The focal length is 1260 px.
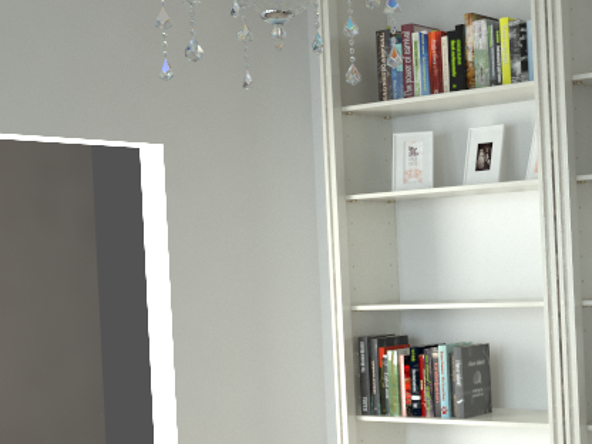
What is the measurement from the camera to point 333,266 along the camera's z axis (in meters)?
4.67

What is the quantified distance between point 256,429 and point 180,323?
1.85 feet

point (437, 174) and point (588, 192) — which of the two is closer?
point (588, 192)

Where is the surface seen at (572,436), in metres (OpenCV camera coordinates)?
(0.89, 0.69, 4.00)

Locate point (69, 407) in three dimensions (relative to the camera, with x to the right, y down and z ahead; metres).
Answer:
(-1.09, 0.90, 6.25)

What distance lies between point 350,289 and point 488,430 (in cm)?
74

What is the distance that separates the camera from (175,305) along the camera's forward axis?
4.61m

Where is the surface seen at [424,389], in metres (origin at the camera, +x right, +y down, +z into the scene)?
(0.46, 0.60, 4.50)

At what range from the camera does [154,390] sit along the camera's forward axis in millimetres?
4648

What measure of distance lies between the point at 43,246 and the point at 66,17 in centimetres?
208

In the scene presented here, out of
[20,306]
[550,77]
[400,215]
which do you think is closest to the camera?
[550,77]

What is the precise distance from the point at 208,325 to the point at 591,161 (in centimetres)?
153

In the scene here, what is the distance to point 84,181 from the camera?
6.41m

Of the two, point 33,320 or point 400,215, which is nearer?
point 400,215

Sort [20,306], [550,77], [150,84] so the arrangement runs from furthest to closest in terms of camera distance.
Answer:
[20,306], [150,84], [550,77]

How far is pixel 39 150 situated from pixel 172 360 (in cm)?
200

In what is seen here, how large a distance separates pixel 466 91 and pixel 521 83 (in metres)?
0.23

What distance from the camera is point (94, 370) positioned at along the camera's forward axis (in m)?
6.38

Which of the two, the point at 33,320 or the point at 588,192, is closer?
the point at 588,192

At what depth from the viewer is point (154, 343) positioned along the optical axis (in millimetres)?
4647

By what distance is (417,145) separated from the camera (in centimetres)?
469

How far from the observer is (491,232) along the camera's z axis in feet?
15.2

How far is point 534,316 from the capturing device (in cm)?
452
